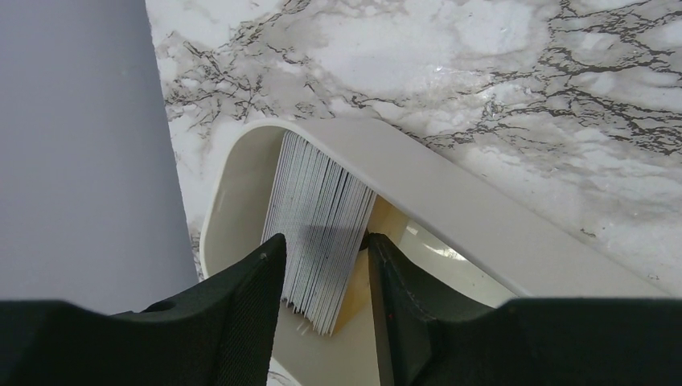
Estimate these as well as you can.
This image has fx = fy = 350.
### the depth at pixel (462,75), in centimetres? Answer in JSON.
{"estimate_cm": 16.3}

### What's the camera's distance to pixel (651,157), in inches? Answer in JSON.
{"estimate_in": 5.3}

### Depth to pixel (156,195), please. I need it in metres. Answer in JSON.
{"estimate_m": 0.317}

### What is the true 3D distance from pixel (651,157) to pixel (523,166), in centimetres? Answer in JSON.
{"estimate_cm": 4.5}

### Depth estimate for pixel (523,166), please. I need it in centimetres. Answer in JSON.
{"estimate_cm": 15.9}

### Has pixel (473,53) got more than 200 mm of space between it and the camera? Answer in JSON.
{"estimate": false}

